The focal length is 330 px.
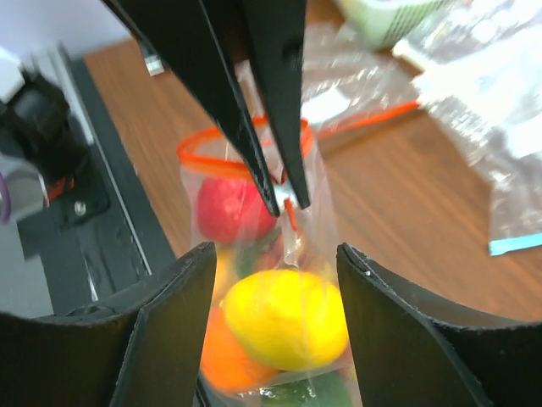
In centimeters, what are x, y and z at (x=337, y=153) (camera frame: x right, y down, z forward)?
(8.4, -7.9, 47.2)

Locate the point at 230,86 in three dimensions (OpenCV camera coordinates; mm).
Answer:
(-17, -44, 120)

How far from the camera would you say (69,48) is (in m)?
0.620

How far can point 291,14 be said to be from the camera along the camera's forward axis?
0.106 m

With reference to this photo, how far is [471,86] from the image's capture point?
1.358 feet

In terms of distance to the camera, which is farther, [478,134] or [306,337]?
[478,134]

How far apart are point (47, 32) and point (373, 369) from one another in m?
0.752

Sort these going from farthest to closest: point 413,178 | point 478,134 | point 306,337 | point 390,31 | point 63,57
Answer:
point 63,57, point 390,31, point 413,178, point 478,134, point 306,337

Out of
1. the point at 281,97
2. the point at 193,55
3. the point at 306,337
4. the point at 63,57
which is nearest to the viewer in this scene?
the point at 193,55

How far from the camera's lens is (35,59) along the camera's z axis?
600mm

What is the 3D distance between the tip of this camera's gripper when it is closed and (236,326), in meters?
0.088

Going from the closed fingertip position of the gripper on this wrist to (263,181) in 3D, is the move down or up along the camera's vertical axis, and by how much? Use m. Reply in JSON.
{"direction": "up", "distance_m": 0.030}

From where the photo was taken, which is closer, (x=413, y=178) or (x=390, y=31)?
(x=413, y=178)

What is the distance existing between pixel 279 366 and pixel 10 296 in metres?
0.363

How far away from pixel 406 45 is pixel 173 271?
50.7 centimetres

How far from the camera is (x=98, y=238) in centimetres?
42.2

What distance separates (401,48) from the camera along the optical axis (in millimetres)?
484

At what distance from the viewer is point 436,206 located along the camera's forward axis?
1.391ft

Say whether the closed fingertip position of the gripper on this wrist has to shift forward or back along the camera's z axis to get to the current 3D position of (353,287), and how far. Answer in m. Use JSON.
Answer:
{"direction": "back", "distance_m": 0.037}

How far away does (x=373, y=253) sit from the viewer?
39.8cm

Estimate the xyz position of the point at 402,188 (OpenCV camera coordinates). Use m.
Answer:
(0.165, -0.027, 0.439)

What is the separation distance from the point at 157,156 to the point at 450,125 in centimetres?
39.8

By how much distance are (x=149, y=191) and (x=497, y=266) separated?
44.8 centimetres

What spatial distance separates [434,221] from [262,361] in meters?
0.299

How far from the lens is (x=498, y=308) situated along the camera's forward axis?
1.183 feet

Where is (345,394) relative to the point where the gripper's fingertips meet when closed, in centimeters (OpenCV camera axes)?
(6.7, 16.2, 17.0)

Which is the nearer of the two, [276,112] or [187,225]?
[276,112]
